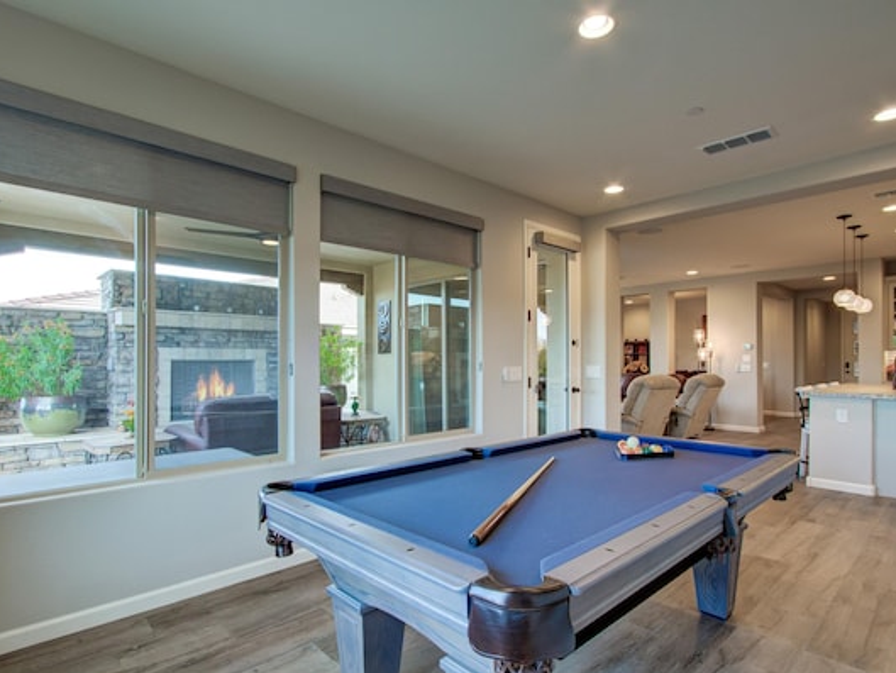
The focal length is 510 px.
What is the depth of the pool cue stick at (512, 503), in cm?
147.8
